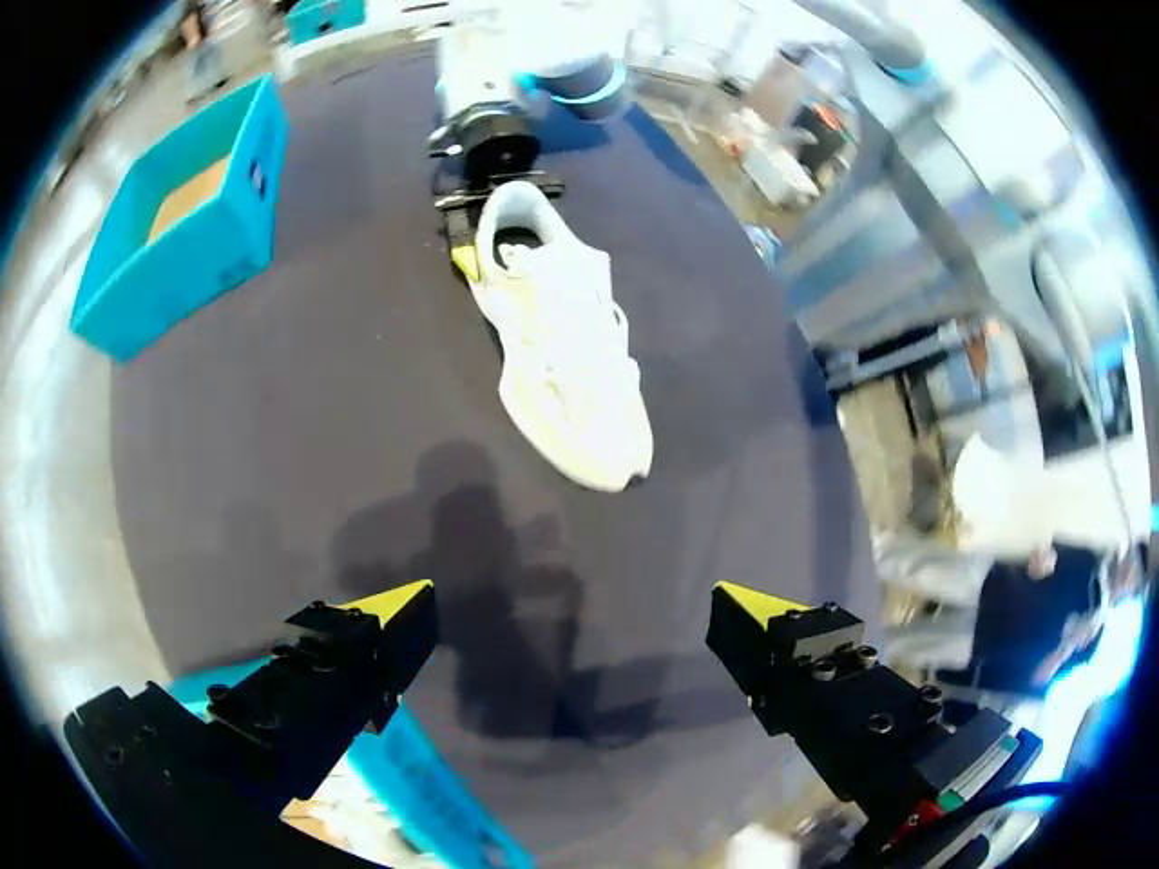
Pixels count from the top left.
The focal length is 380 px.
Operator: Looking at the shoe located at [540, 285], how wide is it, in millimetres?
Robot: Approximately 108 mm.
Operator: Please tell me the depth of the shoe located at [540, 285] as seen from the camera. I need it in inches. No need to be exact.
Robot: Approximately 10 in.
